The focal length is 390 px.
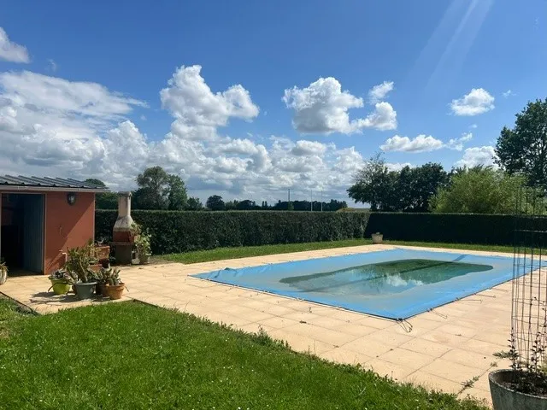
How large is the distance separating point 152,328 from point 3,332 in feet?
6.46

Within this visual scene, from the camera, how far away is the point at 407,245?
21609mm

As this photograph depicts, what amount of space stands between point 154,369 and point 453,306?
6.20 meters

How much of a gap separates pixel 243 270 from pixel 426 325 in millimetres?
6479

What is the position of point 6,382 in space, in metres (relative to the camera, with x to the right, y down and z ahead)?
(-2.55, 1.70, 3.73)

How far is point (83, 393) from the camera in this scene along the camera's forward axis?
139 inches

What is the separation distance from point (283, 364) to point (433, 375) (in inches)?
65.6

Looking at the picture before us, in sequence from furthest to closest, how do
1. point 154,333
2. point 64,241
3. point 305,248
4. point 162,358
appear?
point 305,248, point 64,241, point 154,333, point 162,358

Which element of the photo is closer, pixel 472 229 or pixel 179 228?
pixel 179 228

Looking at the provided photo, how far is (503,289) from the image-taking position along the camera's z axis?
9906mm

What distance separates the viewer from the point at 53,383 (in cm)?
373

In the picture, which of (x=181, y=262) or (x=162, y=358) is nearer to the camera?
(x=162, y=358)

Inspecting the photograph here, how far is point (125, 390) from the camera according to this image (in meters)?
3.61

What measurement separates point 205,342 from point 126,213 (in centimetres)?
883

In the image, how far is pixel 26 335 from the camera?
202 inches

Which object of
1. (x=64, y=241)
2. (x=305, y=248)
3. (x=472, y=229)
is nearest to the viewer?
(x=64, y=241)

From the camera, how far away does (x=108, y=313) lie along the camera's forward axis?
628 cm

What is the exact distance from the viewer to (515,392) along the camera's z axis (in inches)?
106

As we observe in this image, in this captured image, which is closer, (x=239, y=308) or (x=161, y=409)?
(x=161, y=409)

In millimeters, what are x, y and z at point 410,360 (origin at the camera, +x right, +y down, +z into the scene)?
(1670, 1899, 4754)

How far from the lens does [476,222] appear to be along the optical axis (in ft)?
73.2

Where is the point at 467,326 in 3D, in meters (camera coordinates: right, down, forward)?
(3.16, 1.99, 6.37)

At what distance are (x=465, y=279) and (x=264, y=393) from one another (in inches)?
410
